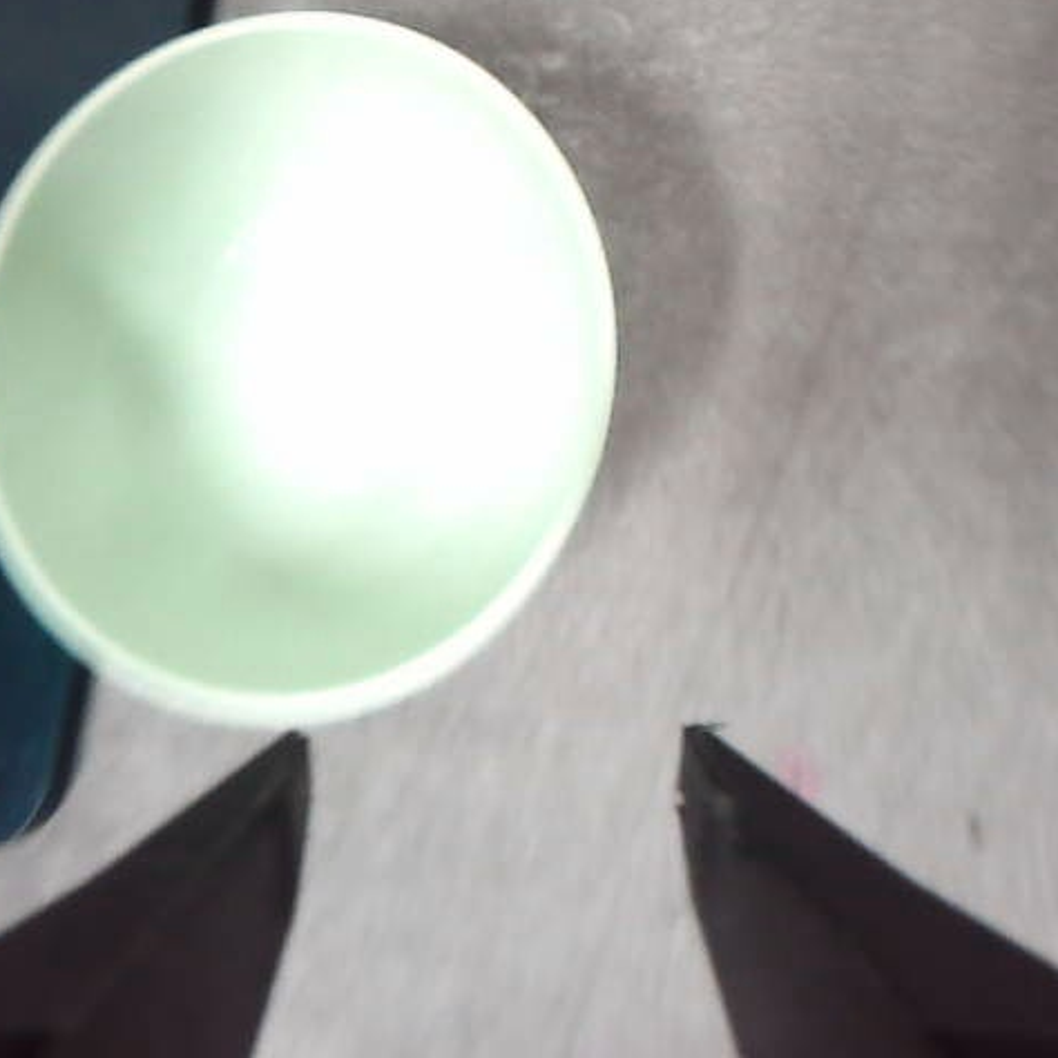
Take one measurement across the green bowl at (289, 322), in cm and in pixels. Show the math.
True size ~ 13.9 cm
Opposite edges: (127, 684), (445, 47)
Size in the image = sqrt((445 - 127)**2 + (684 - 47)**2) = 712 px
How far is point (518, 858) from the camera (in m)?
0.238
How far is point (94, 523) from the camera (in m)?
0.225
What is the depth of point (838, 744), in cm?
22.3
